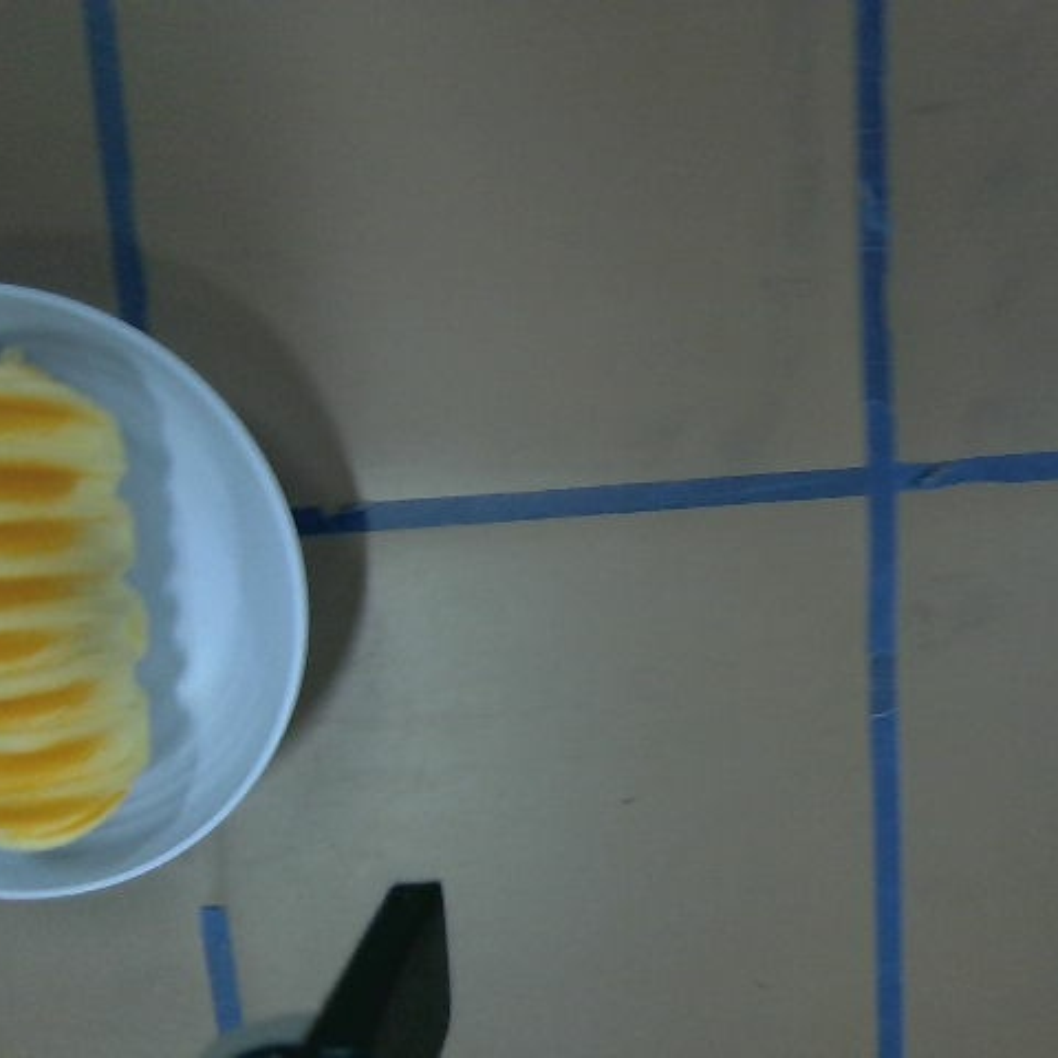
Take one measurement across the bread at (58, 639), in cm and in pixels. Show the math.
True size ≈ 14.5 cm
Opposite edges: (58, 382), (58, 845)
Size in pixels = 845 - 382 = 463 px
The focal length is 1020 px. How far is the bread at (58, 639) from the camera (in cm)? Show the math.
Depth = focal length * true size / size in pixels = 1020 * 14.5 / 463 = 31.9 cm
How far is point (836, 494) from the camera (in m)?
0.352
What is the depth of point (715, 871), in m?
0.374
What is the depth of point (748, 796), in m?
0.369
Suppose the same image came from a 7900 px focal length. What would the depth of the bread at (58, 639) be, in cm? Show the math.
Depth = focal length * true size / size in pixels = 7900 * 14.5 / 463 = 247.4 cm
